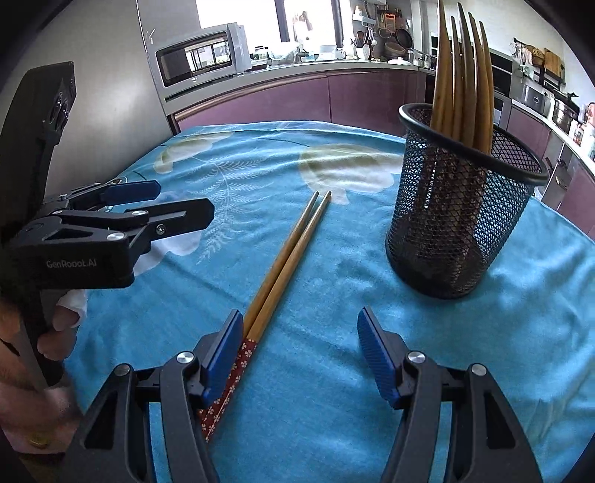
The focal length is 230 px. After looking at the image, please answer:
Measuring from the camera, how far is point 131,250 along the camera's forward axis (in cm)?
6.8

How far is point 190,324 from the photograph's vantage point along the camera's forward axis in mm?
137

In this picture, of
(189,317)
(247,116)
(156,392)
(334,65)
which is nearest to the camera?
(156,392)

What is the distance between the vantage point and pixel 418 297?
13.0 cm

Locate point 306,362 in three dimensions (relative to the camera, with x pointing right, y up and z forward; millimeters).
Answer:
(4, -57, 116)

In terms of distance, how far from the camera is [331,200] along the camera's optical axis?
0.658 feet

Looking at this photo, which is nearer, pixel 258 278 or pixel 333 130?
pixel 258 278

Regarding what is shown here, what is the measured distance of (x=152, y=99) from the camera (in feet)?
1.21

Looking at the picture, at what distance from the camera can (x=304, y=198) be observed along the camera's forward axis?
0.676 feet

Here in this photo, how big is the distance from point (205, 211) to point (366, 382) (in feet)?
0.43

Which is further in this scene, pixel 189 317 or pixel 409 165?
pixel 189 317

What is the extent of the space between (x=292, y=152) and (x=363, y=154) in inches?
3.47

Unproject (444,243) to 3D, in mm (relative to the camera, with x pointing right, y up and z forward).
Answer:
(77, 8, 104)

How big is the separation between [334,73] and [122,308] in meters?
1.20

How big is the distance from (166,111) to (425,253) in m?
0.71

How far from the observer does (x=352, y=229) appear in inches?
6.87

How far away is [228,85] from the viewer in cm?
56.1
